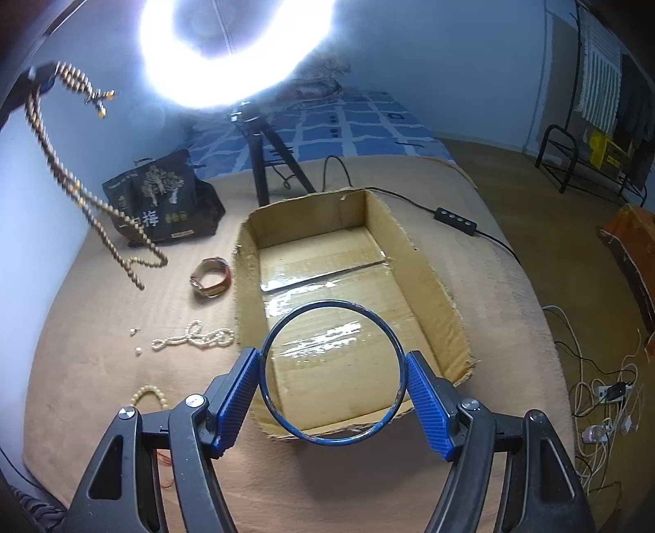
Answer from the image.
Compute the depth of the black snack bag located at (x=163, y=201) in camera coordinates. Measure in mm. Approx. 336mm
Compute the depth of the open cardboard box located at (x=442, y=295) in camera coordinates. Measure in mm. Approx. 207mm
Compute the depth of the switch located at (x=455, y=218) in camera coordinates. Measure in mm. Approx. 337mm
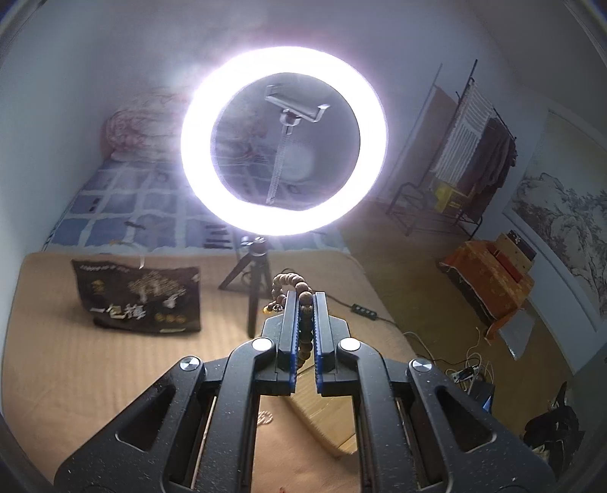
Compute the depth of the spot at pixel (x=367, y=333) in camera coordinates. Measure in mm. Approx. 514mm
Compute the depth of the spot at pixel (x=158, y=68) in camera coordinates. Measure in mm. Approx. 824mm
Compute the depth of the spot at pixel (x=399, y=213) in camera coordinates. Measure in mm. Approx. 2158mm
